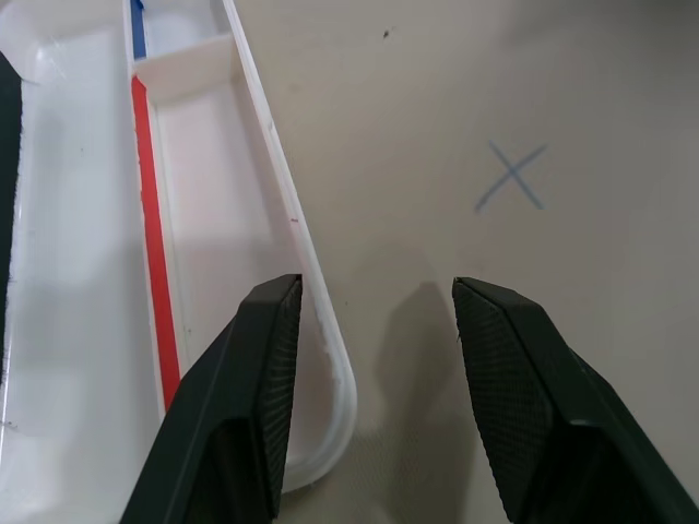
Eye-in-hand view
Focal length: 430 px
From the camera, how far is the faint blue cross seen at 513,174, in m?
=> approx. 0.124 m
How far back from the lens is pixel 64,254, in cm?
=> approx. 13.2 cm
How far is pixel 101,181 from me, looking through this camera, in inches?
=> approx. 5.7 in
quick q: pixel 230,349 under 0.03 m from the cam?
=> no
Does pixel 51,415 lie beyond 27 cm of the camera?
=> no
